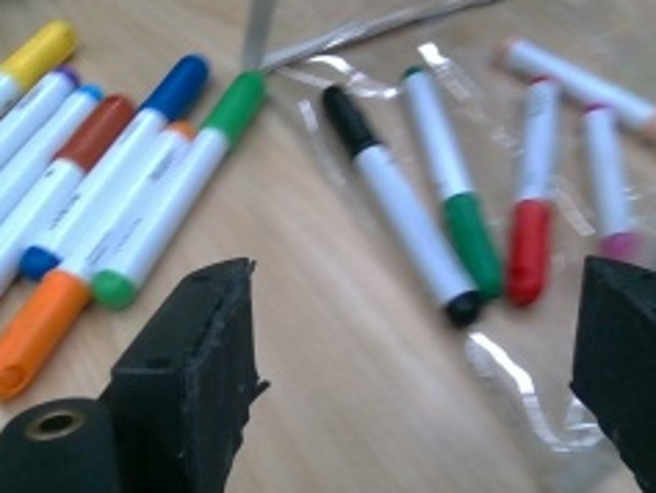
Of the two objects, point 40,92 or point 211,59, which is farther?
point 211,59

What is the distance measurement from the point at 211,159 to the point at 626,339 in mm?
205

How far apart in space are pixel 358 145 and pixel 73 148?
0.120 m

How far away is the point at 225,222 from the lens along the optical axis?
25.6cm

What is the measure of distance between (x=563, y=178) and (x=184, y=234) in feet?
0.576

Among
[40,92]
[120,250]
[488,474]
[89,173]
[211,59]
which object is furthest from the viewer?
[211,59]

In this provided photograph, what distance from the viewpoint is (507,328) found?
231 millimetres

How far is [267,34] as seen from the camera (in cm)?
28.9

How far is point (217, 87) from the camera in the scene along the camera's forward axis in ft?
1.004

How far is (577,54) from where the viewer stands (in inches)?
13.36

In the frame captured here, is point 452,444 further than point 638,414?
Yes

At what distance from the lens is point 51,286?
8.51 inches

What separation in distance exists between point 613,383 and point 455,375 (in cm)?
13.4

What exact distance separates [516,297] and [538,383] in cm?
3.4

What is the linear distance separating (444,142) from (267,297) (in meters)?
0.107

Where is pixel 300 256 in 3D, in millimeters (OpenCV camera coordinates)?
(-11, 4, 247)

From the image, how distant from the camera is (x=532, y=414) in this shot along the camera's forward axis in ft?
0.692

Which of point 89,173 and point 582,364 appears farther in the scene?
point 89,173

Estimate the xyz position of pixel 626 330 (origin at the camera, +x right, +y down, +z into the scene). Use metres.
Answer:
(0.043, 0.012, 0.083)

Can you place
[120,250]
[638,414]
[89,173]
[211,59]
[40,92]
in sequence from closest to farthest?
1. [638,414]
2. [120,250]
3. [89,173]
4. [40,92]
5. [211,59]

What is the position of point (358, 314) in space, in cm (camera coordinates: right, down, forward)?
(1.2, 2.6, 23.2)

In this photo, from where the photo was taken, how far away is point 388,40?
33.6 centimetres

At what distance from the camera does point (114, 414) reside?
0.227 ft
